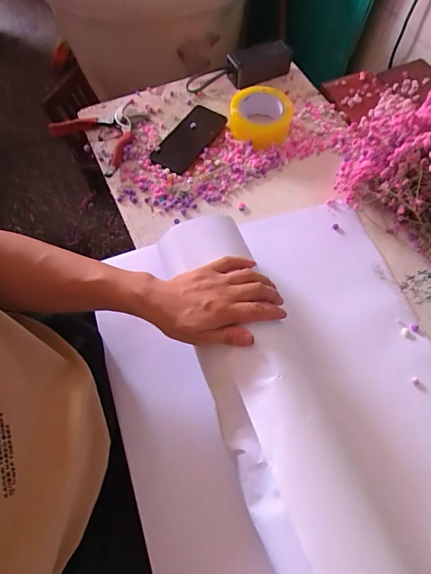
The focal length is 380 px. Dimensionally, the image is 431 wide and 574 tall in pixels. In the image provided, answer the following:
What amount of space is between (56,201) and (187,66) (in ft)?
2.161

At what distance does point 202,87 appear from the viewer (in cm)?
80.0

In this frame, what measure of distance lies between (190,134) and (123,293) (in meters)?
0.429

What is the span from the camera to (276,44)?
30.98 inches

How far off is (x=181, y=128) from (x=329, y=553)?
697 mm

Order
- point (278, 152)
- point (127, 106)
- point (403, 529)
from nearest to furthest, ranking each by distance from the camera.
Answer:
point (403, 529), point (278, 152), point (127, 106)

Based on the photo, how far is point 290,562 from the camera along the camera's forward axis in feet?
1.195

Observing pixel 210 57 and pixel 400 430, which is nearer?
pixel 400 430

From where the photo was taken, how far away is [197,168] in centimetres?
68.7

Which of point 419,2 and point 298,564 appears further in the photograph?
point 419,2

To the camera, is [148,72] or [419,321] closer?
[419,321]

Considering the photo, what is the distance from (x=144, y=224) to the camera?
638 mm

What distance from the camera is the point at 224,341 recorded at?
0.442 m

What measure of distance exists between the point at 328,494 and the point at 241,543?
0.439 ft

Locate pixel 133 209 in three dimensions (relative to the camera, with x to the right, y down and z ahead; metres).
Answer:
(-0.143, -0.136, 0.656)

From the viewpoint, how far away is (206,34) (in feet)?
3.608

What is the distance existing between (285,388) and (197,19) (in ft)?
3.547

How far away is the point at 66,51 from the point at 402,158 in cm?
175.7

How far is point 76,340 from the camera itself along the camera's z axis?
49.9cm

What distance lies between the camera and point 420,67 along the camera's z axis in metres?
0.830

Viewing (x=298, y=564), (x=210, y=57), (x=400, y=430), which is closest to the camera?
(x=298, y=564)

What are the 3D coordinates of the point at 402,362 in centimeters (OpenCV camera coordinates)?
(26.1, 10.5, 52.7)

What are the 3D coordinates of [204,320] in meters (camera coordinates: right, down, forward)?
(-0.013, 0.038, 0.424)
